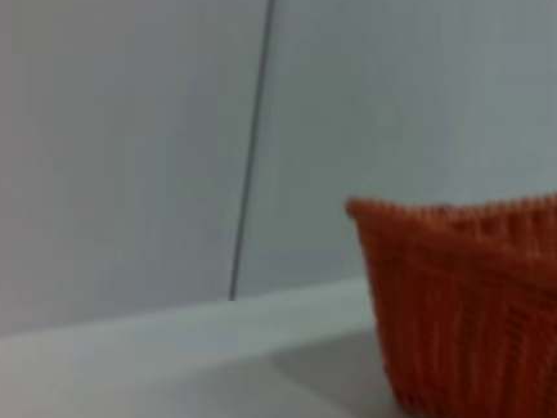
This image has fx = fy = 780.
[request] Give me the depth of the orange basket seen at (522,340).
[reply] 37.8 cm
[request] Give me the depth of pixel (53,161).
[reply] 43.0 cm
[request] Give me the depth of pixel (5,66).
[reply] 39.8 cm
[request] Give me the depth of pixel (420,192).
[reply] 64.9 cm
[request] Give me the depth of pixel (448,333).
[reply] 40.8 cm
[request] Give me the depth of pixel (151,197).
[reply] 48.0 cm
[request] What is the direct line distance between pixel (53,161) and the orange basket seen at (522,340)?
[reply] 26.1 cm
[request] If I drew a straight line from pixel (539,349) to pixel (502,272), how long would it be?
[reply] 4.0 cm
